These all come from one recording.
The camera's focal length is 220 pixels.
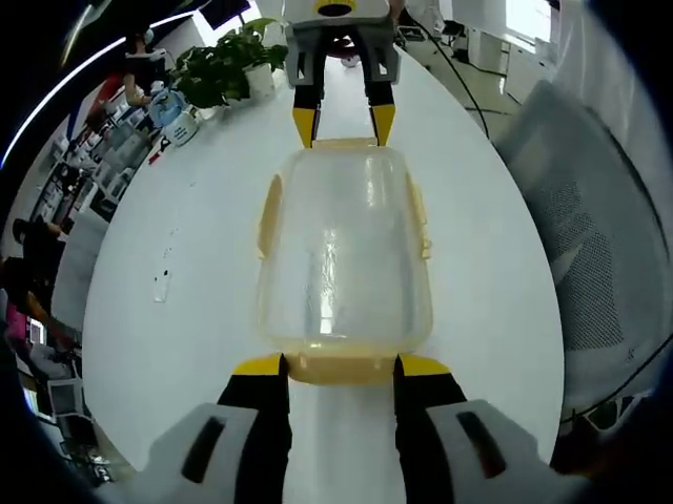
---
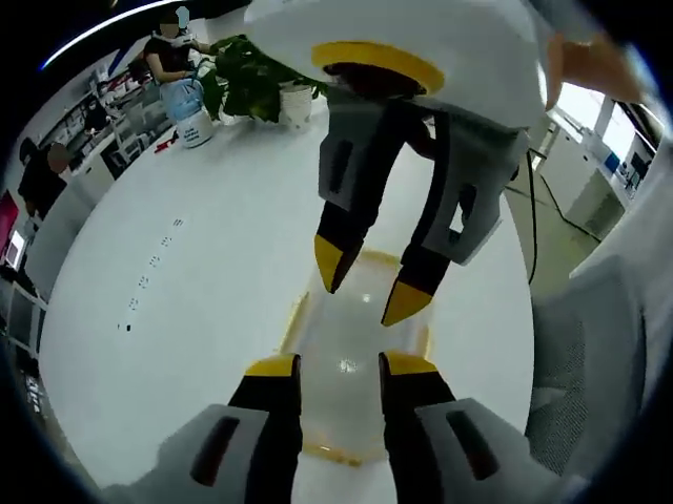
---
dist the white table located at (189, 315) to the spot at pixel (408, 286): 27.0 cm
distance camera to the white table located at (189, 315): 23.3 cm
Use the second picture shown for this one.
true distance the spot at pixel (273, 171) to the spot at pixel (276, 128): 20.9 cm
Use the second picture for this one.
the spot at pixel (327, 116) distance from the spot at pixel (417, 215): 41.6 cm
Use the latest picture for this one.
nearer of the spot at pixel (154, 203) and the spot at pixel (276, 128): The spot at pixel (154, 203)
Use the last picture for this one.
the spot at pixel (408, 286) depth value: 11.5 cm
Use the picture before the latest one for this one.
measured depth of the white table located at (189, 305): 26.5 cm
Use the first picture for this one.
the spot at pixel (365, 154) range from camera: 19.1 cm
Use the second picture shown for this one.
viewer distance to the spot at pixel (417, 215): 32.4 cm
